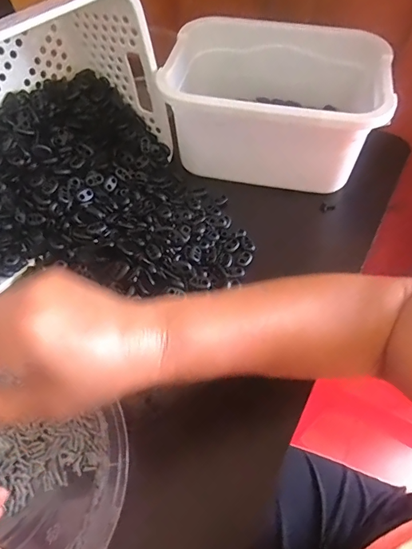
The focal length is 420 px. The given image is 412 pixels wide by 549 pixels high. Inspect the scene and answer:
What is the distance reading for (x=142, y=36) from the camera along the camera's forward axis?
448 mm

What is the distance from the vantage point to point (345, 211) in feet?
1.816

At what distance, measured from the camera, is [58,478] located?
1.098ft

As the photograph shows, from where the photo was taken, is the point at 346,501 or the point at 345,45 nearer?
the point at 346,501

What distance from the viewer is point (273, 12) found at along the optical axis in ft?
2.116

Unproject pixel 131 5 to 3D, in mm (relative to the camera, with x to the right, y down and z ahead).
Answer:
(-75, -273, 425)

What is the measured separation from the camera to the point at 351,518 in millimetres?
444

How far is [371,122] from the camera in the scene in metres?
0.418

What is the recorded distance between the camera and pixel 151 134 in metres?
0.540

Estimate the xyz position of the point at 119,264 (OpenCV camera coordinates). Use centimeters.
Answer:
(-9.1, -1.1, 44.3)

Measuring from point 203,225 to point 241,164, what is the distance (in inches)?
3.78

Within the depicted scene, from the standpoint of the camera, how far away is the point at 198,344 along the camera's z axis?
0.280 meters

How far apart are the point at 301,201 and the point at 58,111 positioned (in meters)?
0.312

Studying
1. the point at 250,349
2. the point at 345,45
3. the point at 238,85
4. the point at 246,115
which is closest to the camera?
the point at 250,349

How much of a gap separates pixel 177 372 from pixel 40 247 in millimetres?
259

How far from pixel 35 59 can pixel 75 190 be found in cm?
16.4

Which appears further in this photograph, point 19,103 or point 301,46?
point 301,46

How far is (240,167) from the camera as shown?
51.4 centimetres

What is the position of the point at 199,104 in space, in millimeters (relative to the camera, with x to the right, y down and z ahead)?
(-7, -178, 440)

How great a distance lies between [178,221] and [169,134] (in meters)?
0.133

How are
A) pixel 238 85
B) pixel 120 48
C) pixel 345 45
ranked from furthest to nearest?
pixel 238 85 > pixel 345 45 > pixel 120 48

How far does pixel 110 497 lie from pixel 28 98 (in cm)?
41.9

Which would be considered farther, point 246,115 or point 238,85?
point 238,85
